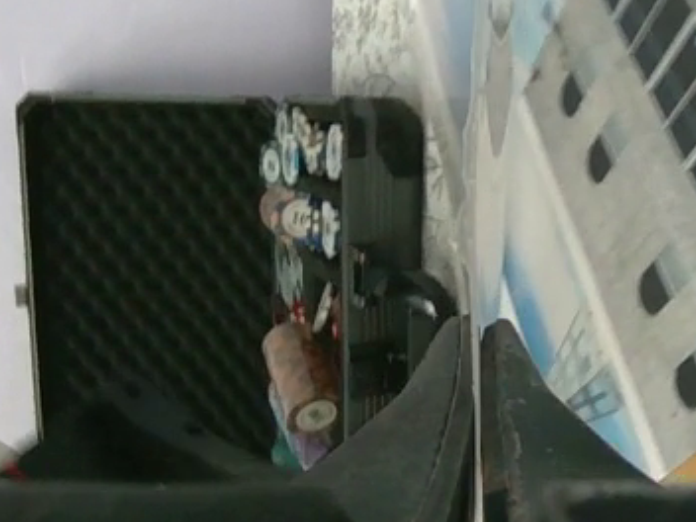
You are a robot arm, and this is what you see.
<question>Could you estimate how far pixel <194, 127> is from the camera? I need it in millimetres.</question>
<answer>725</answer>
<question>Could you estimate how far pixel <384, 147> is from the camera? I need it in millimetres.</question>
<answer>519</answer>
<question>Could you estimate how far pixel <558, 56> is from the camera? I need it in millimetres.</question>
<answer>351</answer>
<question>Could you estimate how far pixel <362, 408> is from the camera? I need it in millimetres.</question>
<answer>538</answer>
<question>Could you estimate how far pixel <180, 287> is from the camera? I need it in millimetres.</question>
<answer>754</answer>
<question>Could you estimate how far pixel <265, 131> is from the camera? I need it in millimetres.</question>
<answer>722</answer>
